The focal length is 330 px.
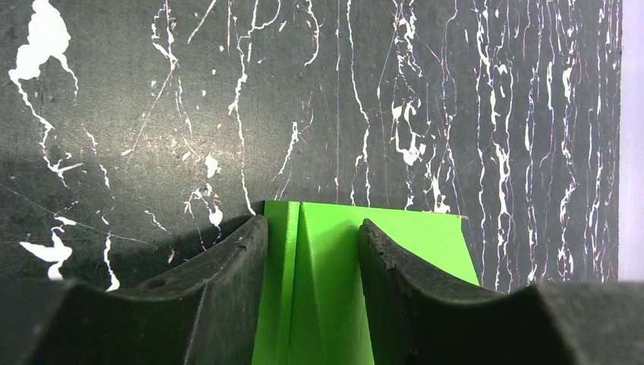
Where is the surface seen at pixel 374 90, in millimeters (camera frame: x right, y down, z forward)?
(35, -57, 198)

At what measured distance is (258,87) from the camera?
153mm

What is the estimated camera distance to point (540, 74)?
1.119ft

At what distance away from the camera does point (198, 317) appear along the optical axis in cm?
6.4

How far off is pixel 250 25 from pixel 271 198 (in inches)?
3.16

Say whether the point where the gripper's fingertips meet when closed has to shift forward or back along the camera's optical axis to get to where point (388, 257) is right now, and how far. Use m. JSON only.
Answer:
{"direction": "back", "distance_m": 0.054}

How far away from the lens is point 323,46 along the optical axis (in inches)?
6.89

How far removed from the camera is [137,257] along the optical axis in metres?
0.124

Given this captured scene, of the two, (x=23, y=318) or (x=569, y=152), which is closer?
(x=23, y=318)

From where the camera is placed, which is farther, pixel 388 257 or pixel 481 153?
pixel 481 153

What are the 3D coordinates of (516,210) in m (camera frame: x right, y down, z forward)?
(0.192, 0.024, 0.312)

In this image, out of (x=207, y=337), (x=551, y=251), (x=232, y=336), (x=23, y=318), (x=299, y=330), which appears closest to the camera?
(x=23, y=318)

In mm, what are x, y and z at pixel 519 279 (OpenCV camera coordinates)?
(198, 91, 318)

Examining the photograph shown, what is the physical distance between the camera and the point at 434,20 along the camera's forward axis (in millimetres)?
232

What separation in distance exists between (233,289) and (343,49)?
5.70 inches

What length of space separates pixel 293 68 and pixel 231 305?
4.67 inches

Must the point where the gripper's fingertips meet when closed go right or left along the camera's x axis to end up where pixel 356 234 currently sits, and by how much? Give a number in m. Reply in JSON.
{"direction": "right", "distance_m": 0.021}

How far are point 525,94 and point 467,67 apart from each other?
0.353 feet

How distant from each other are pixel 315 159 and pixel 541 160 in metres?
0.294

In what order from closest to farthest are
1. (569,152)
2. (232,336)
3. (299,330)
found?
(232,336), (299,330), (569,152)

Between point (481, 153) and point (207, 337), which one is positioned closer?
point (207, 337)

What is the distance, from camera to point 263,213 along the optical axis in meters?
0.153

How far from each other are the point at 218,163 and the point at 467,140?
0.202 m

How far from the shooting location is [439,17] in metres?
0.235

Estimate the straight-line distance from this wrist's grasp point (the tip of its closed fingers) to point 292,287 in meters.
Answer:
0.030

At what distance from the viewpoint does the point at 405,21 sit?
0.700 ft

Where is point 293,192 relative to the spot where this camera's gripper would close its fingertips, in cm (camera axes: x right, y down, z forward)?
(-0.9, -1.5, 1.6)
